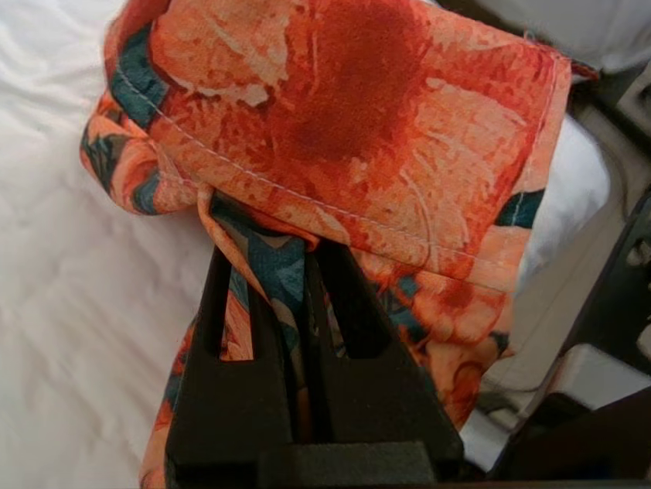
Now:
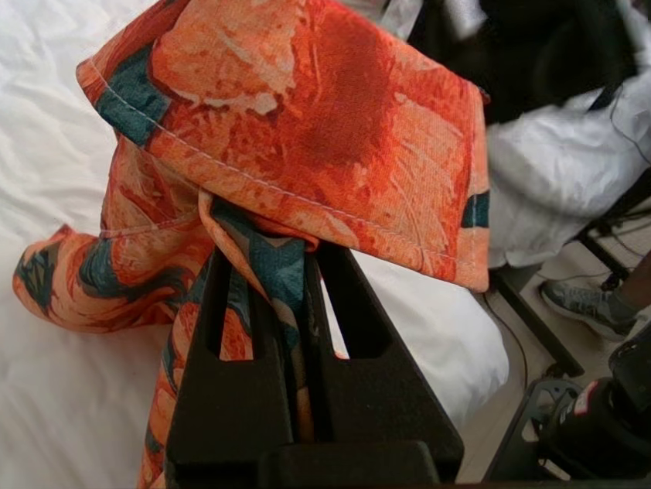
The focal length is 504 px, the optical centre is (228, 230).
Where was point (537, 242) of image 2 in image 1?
[643, 35]
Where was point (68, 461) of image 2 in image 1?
[136, 348]
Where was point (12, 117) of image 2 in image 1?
[2, 1]
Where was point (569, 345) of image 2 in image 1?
out of view
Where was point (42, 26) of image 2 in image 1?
out of view
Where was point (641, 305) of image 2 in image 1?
out of view
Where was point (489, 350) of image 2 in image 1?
[584, 171]
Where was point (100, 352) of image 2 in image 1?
[147, 237]
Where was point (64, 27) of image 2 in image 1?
out of view
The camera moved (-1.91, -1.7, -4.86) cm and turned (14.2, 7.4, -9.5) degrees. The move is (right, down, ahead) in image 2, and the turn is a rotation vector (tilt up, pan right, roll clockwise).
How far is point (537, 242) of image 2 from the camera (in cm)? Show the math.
Match in image 1: (643, 35)
Lens distortion: small
Without the rotation = (643, 35) rotated by (-14.2, -7.4, 9.5) degrees = (542, 234)
Parallax in y = 234 - 242 = -8 px, too small to triangulate
Depth by eye ~ 115.9 cm
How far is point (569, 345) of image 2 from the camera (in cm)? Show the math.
Match in image 1: out of view, so can't triangulate
Depth by eye ~ 157.6 cm
